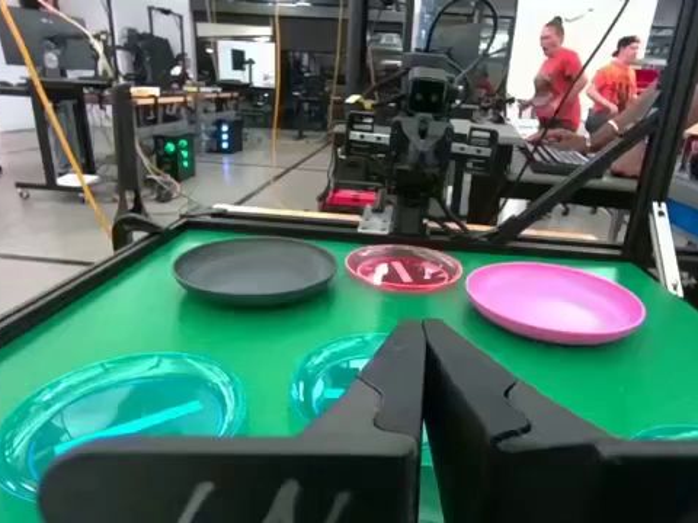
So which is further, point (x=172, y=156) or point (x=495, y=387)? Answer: Point (x=172, y=156)
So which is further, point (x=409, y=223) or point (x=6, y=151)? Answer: Point (x=6, y=151)
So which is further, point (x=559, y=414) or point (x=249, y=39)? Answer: Point (x=249, y=39)
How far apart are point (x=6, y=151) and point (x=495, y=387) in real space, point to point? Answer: 691.1 cm
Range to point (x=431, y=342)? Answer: 9.2 cm
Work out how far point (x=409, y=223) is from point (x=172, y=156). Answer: 469.9 cm
